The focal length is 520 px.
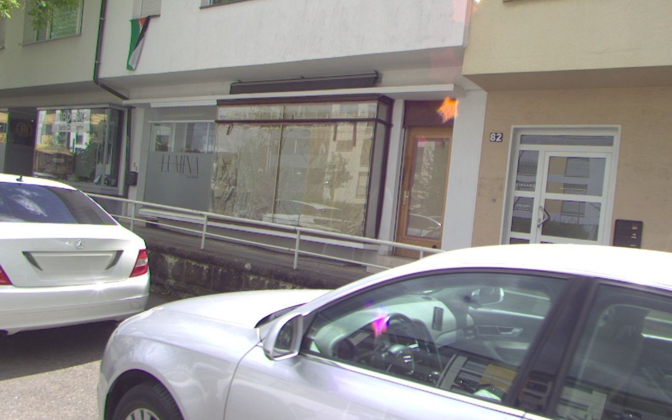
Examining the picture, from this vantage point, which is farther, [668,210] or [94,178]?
[94,178]

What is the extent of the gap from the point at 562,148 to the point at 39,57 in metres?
14.4

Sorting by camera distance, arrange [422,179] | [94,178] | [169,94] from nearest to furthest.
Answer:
[422,179] < [169,94] < [94,178]

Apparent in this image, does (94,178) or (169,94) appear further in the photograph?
(94,178)

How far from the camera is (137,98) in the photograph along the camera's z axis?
1429 centimetres

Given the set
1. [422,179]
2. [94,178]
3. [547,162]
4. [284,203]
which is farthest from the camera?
[94,178]

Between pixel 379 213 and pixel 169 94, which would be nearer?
pixel 379 213

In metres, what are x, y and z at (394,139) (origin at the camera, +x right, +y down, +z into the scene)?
(1.07, -1.24, 9.42)

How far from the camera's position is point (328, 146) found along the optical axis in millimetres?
9872

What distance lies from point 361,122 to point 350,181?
1.05 meters

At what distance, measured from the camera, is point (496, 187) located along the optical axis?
8183mm

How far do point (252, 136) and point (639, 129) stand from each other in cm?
727

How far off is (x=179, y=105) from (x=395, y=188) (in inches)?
234

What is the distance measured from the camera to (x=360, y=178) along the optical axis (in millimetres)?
9353

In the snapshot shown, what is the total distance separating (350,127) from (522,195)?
3.30 metres

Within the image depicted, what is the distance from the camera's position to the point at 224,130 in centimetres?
1174

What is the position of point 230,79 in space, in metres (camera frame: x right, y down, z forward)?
(-2.25, -2.72, 11.79)

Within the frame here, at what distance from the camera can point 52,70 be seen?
15105mm

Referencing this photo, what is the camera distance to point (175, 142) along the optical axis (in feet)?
45.0

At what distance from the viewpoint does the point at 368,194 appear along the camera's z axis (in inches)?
364

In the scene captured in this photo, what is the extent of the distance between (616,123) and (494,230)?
2.35 m

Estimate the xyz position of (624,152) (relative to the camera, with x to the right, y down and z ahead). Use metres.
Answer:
(4.08, -0.79, 7.03)

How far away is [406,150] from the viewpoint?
31.2 ft
